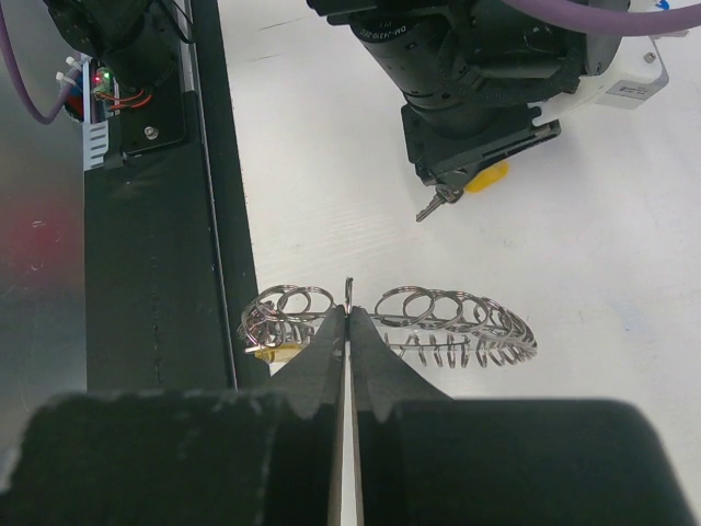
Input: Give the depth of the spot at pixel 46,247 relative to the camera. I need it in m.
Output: About 0.422 meters.
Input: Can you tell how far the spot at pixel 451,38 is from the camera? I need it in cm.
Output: About 20.5 centimeters.
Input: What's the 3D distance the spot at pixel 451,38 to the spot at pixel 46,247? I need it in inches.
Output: About 16.7 inches.
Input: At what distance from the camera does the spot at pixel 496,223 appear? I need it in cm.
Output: About 38.6 centimeters.
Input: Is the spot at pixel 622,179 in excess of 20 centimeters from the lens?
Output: Yep.
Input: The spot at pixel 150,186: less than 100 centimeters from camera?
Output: Yep.
